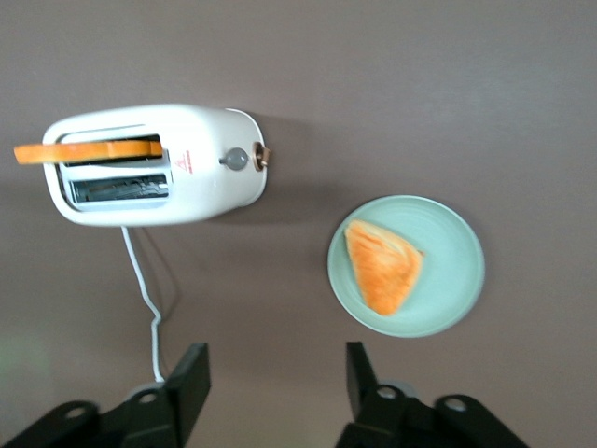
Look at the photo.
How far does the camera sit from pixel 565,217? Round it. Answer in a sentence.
The depth of pixel 565,217 is 44 cm.

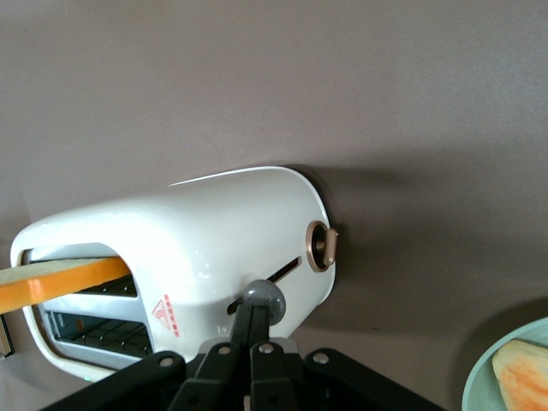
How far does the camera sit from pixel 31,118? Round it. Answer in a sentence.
The depth of pixel 31,118 is 51 cm.

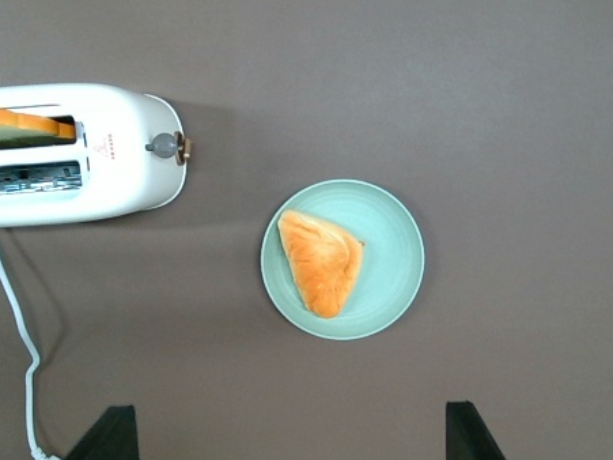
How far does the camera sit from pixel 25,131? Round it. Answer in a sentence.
The depth of pixel 25,131 is 47 cm.

